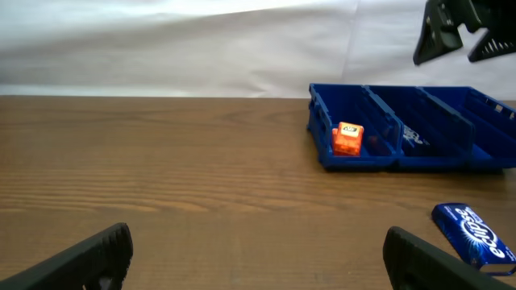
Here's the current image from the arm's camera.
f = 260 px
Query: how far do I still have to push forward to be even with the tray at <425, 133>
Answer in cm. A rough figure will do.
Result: Approximately 34 centimetres.
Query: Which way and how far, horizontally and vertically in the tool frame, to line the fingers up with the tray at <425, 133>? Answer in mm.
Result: Right by 267 millimetres, down by 101 millimetres.
